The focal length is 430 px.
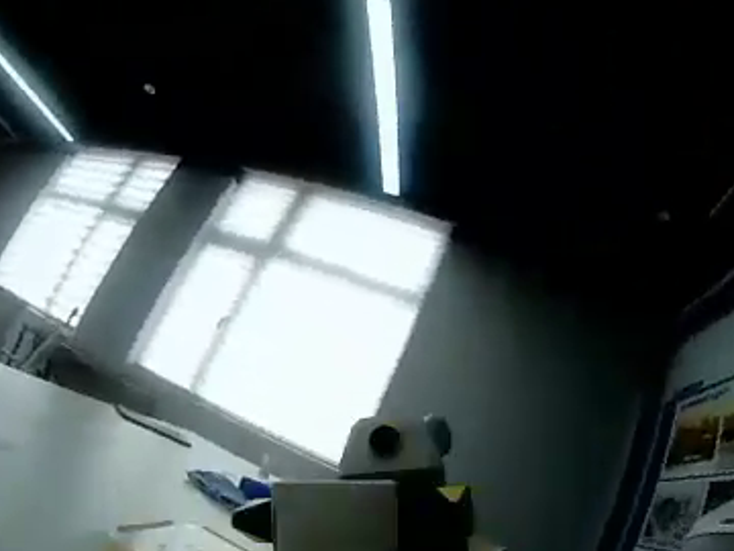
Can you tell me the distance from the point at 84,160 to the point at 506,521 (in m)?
5.132

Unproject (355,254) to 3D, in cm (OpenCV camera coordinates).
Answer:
(-7.7, -14.9, 301.4)

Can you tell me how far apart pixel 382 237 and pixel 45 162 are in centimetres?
412.3

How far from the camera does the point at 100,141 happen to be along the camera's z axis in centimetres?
404.7

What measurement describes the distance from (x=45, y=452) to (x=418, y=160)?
2.831m

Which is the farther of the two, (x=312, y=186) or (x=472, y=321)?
(x=312, y=186)

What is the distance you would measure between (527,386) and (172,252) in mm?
2755

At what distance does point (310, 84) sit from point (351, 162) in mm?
752

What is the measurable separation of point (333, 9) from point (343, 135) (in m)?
1.084

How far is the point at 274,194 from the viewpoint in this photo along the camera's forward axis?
3383 mm

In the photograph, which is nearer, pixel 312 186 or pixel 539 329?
pixel 539 329

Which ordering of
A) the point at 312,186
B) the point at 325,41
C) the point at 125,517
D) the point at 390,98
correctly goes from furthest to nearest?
the point at 312,186
the point at 325,41
the point at 390,98
the point at 125,517

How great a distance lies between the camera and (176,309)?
297.0 cm

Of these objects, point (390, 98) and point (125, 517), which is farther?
point (390, 98)

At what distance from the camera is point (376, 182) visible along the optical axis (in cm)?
336.4

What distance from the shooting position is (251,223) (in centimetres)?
326.8

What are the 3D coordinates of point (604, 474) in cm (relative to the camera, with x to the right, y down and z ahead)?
(145.8, 109.9, 211.7)

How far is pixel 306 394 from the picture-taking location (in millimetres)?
2564

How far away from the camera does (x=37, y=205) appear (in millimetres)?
3743

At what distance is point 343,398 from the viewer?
2.524 m

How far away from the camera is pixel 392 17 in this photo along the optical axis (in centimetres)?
158.9

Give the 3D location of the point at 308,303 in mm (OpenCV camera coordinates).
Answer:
(-386, 180, 2868)

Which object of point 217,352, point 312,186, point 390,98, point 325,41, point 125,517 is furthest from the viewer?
point 312,186
